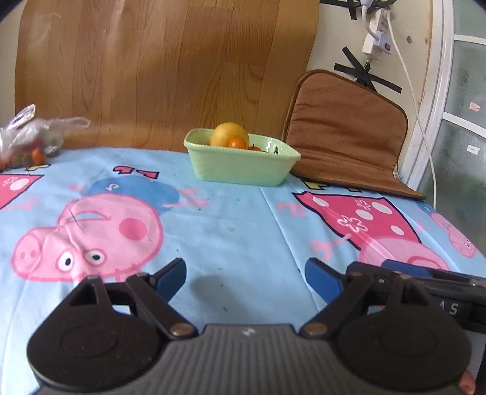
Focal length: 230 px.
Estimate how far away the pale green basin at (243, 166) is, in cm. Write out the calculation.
True size ≈ 14.7 cm
Edges: (188, 152), (293, 165)
Size in the image = √((293 - 188)² + (165 - 152)²) = 106 px
Distance = focal length × true size / size in the image = 230 × 14.7 / 106 = 31.9 cm
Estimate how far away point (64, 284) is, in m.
0.12
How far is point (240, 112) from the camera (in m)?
0.46
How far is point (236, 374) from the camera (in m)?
0.04
